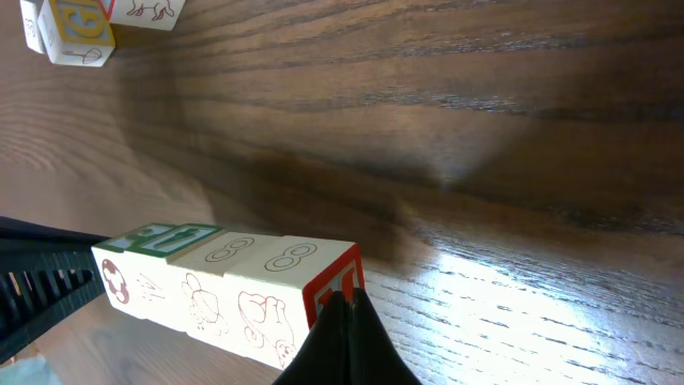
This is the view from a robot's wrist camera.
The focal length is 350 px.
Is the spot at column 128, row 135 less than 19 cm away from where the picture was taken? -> no
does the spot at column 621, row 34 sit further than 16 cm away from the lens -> no
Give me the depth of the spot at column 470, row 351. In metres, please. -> 0.113 m
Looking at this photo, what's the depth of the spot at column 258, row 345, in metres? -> 0.102 m
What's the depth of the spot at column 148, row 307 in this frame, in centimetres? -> 13.3 cm
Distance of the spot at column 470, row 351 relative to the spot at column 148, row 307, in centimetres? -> 11.9 cm
